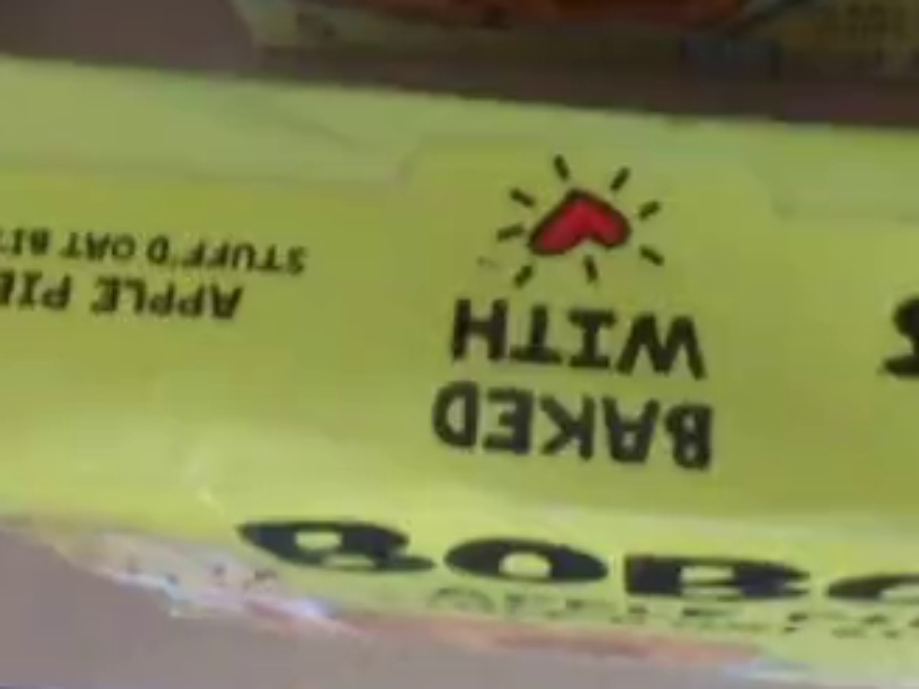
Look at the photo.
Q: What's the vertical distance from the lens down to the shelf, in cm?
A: 33.0
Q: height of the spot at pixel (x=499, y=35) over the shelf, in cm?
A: 1.9
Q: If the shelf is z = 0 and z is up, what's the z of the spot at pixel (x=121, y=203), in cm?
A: 15.3
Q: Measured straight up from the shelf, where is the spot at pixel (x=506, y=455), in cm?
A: 15.3
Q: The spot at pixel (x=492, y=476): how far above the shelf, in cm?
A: 15.3
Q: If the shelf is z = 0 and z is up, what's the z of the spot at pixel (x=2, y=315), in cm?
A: 15.3
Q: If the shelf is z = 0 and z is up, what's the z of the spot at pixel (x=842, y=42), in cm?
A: 2.1
